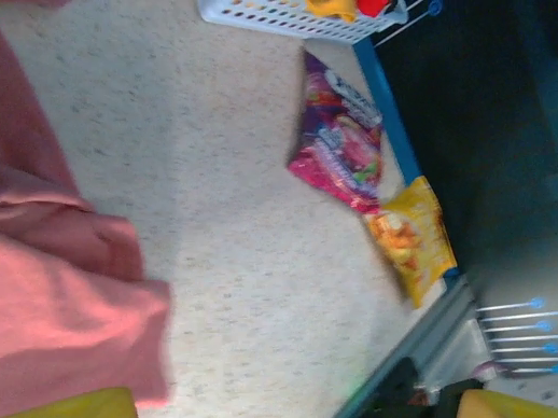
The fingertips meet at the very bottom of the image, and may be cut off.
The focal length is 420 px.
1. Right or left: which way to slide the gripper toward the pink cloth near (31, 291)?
Left
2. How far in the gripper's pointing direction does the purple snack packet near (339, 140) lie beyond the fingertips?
About 374 millimetres
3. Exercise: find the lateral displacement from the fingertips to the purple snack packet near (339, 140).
44 millimetres right
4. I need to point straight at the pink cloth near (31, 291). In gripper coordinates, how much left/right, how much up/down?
142 millimetres left / 44 millimetres down
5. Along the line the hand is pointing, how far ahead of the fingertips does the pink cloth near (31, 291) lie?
About 120 millimetres
